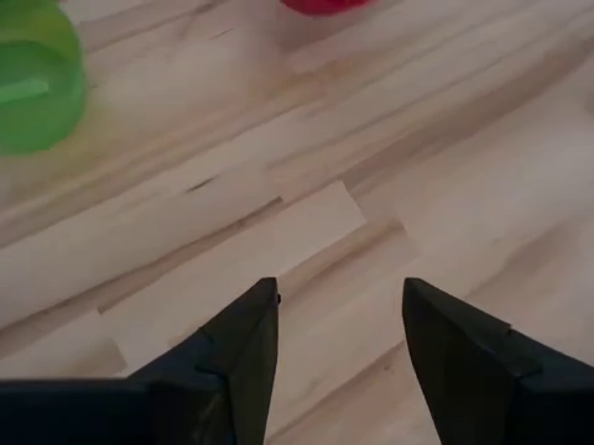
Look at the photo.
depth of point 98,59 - 32 cm
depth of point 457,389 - 7 cm
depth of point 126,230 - 29 cm
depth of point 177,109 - 32 cm
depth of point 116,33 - 33 cm
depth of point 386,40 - 37 cm
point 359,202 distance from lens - 33 cm
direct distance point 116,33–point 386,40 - 23 cm
